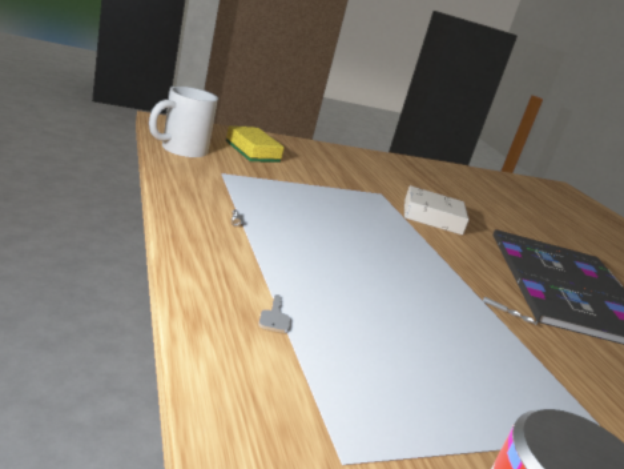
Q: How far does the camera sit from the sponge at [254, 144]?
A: Roughly 35 in from the viewpoint.
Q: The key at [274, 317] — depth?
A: 20 in from the camera.
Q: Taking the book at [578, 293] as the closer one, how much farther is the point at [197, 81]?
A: Depth difference is 48 in.
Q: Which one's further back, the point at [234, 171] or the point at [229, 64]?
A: Farther: the point at [229, 64]
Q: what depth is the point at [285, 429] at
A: Depth: 16 in.
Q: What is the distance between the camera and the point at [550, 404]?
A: Estimated at 20 in.
